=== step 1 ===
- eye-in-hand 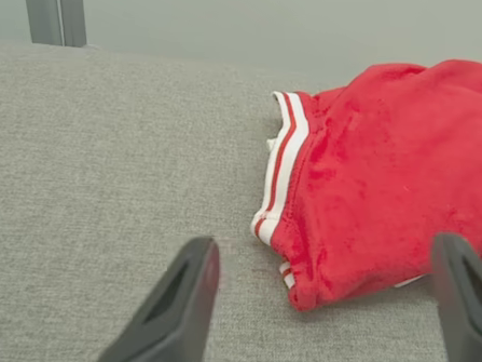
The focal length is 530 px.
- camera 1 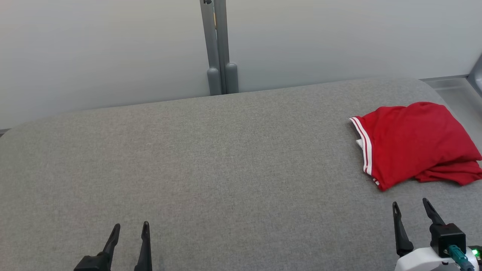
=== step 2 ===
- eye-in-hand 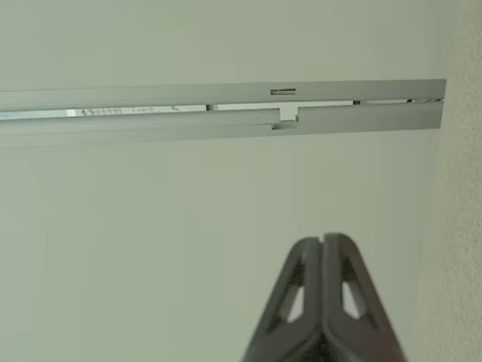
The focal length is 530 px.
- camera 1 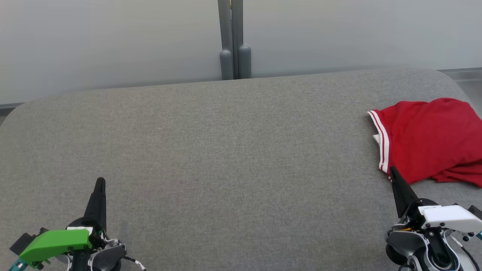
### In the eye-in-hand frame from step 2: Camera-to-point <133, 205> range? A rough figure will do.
about 83 cm

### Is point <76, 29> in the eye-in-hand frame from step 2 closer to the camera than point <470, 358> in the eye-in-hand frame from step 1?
nope

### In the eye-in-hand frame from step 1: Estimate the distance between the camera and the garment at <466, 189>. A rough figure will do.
about 24 cm

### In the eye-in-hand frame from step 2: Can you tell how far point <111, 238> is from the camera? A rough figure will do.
about 86 cm

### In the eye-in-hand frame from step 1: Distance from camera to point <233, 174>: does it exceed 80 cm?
nope

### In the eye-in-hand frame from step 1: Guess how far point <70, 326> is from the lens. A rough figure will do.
about 22 cm

